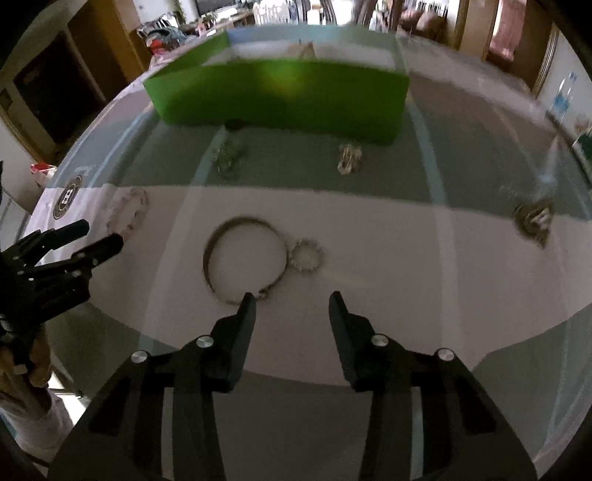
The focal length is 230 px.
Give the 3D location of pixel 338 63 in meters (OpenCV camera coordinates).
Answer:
(0.034, -0.130, 0.128)

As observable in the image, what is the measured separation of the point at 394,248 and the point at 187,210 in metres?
0.17

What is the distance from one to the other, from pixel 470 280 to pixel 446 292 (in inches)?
1.04

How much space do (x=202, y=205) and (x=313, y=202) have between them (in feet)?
0.30

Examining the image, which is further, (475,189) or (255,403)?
(475,189)

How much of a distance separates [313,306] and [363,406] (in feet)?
0.24

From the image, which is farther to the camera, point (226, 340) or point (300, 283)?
point (300, 283)

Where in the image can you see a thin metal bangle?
(206, 258)

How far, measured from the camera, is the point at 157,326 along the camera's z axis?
0.14m

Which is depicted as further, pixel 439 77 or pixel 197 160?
pixel 439 77

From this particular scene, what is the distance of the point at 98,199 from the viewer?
7.97 inches

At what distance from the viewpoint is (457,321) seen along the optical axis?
0.12m

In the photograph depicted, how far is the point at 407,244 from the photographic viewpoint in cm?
14.7

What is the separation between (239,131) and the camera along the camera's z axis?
214 mm

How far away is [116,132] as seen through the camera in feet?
0.90

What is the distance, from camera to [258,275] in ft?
0.49

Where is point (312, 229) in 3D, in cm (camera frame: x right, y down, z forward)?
(1.4, -0.7, 15.8)

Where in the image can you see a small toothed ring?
[306,255]

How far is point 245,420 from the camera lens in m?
0.11
